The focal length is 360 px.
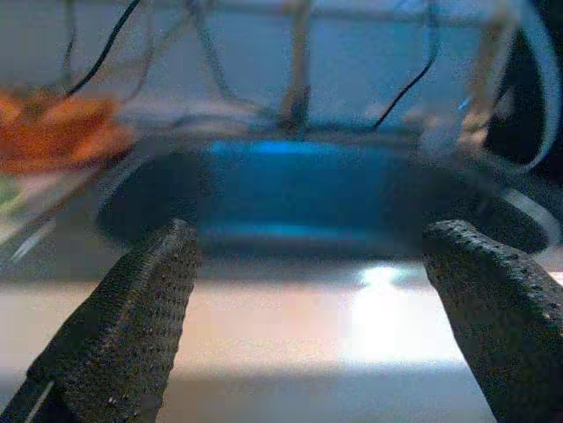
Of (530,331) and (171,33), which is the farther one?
(171,33)

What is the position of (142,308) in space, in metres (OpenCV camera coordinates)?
(-0.027, 0.019, 0.069)

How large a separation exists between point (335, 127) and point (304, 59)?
0.131 meters

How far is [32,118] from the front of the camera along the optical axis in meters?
0.500

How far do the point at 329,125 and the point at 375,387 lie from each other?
53.3cm

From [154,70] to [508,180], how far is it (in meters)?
0.555

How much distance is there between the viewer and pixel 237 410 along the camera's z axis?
0.586 ft

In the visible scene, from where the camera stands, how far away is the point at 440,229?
3.64 inches

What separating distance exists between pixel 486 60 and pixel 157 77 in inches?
22.28

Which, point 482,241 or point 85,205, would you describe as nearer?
point 482,241

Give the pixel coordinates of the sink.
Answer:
[307,199]

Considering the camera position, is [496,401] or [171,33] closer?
[496,401]

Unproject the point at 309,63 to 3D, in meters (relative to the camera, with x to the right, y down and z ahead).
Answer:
(0.045, -0.247, 0.601)

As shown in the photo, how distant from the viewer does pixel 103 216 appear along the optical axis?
337 millimetres

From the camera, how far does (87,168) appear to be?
426mm

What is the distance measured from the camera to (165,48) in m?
0.569

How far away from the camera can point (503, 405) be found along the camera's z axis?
67 millimetres

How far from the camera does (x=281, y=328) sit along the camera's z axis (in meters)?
0.196
